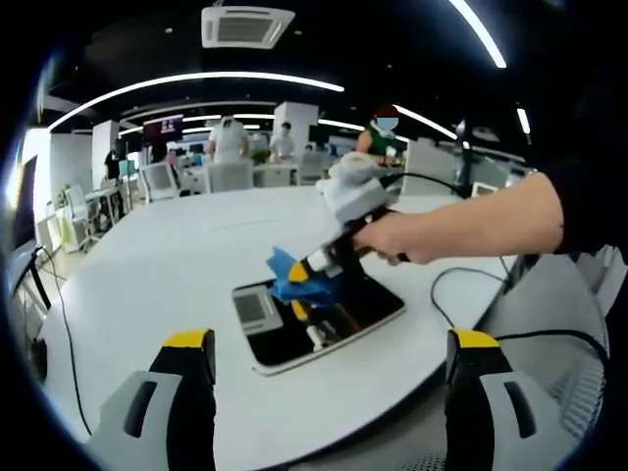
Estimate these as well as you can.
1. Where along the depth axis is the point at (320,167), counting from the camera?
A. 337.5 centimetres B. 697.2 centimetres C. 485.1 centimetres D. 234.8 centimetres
A.
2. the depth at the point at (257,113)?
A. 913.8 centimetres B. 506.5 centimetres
B.
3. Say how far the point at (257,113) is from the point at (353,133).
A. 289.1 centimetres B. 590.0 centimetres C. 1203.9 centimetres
A.
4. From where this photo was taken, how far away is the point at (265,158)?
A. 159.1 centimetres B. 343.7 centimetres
B.
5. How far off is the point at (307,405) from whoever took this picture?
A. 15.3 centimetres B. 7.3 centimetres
A.
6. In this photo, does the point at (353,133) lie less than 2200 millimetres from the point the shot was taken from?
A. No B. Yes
A.
